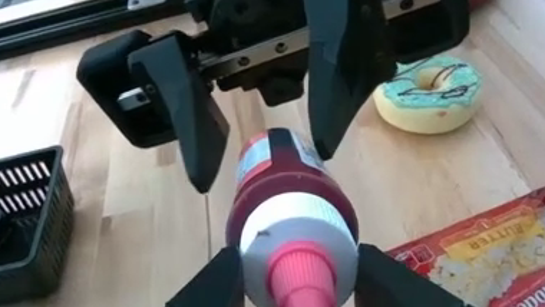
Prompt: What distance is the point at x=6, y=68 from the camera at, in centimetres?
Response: 58.8 cm.

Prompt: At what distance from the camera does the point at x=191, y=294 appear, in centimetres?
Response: I'd say 7.6 cm.

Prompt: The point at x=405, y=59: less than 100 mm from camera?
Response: No.

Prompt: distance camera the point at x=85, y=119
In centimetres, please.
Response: The point at x=85, y=119 sits about 47.0 cm away.

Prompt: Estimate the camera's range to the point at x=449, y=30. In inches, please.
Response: It's 8.6 in away.

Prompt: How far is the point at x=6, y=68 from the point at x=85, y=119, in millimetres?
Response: Best guess: 205 mm.

